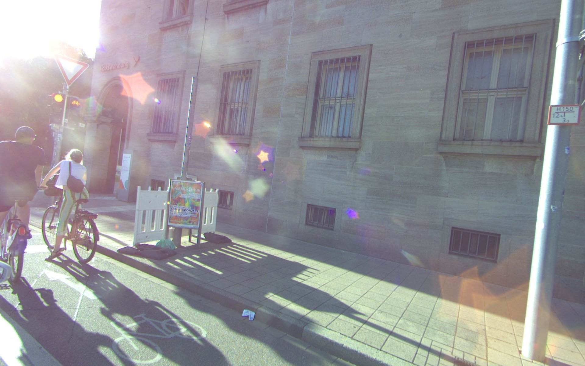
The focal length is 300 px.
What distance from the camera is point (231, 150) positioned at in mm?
9237

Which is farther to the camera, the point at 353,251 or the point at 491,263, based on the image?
the point at 353,251

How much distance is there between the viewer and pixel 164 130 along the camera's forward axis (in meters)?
11.4

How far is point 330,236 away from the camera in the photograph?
737 cm

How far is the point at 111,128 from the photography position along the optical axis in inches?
555

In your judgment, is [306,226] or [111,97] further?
[111,97]

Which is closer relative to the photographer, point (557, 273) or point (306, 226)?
point (557, 273)

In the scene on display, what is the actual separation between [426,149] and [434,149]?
6.7 inches

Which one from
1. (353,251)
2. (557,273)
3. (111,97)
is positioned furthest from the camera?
(111,97)

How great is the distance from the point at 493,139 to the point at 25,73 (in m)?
45.3

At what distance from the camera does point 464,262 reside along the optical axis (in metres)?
5.89

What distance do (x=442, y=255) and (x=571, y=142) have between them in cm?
348

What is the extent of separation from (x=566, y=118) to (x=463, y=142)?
116 inches

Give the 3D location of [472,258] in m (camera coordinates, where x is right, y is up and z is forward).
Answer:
(3.50, -1.27, 5.89)

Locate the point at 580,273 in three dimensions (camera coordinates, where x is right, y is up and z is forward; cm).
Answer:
(480, -132, 503)

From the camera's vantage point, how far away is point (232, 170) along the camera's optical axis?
30.0ft

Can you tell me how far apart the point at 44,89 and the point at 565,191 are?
45971 mm

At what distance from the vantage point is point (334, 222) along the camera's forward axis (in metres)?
7.46

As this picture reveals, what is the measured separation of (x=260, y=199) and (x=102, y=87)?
10.2 m

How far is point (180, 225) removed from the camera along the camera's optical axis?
5.77 meters

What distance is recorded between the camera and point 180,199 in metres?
5.76

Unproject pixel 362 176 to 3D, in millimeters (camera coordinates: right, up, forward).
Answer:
(1618, 337, 7056)

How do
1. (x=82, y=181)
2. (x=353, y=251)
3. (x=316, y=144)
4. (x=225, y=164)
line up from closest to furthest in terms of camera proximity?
(x=82, y=181) < (x=353, y=251) < (x=316, y=144) < (x=225, y=164)
